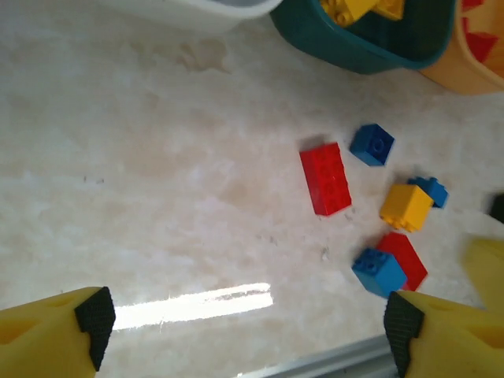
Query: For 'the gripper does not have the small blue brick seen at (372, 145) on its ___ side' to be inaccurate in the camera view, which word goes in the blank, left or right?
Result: right
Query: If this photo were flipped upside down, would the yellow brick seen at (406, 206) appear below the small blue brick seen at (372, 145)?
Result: no
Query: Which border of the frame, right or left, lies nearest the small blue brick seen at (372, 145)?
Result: right
